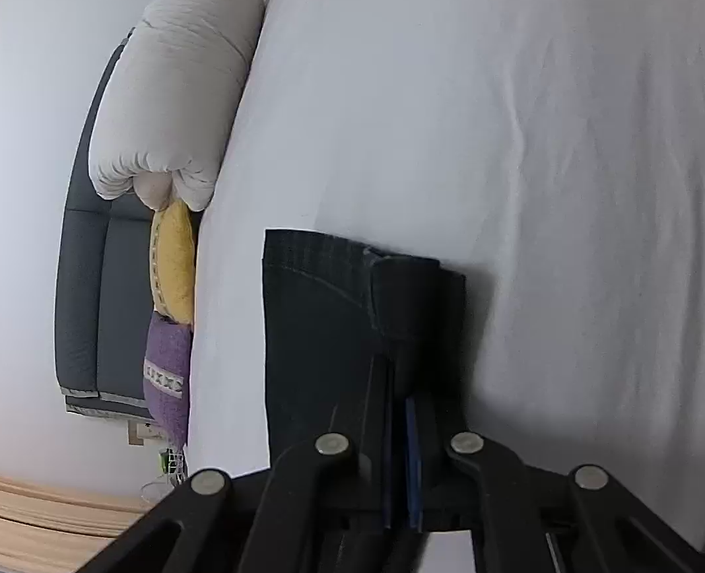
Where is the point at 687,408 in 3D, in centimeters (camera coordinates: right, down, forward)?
(8.1, 3.3, 7.2)

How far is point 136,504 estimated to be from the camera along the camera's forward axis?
179.3cm

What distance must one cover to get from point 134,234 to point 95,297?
0.368 metres

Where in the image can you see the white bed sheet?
[558, 65]

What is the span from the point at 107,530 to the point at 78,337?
0.965 m

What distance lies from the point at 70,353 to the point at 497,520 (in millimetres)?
2140

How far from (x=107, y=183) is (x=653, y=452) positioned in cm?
122.4

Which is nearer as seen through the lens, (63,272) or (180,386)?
(180,386)

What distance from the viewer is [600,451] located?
0.092m

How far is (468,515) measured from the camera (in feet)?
0.224

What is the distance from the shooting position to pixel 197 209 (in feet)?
3.659

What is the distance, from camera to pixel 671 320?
0.080 meters

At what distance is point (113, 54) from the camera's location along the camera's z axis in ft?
5.191

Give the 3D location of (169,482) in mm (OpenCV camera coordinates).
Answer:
(-1071, 1135, 1980)

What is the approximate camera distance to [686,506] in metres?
0.064

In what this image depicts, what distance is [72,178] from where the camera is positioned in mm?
1577

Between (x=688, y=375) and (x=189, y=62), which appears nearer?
(x=688, y=375)

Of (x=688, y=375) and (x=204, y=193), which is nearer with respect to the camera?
(x=688, y=375)
